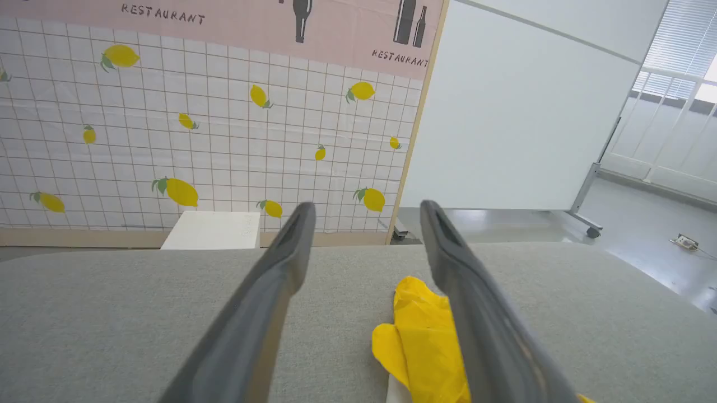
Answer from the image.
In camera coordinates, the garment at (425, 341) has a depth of 8.8 inches.
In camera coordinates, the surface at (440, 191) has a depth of 50.5 inches.
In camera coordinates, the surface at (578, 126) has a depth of 52.5 inches.
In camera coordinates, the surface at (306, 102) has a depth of 30.5 inches.
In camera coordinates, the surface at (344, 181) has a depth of 35.9 inches.
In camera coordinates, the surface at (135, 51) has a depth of 24.5 inches.
